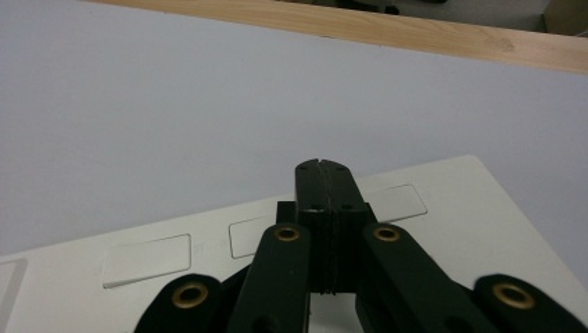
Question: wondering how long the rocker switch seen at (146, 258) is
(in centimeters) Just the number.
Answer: 3.0

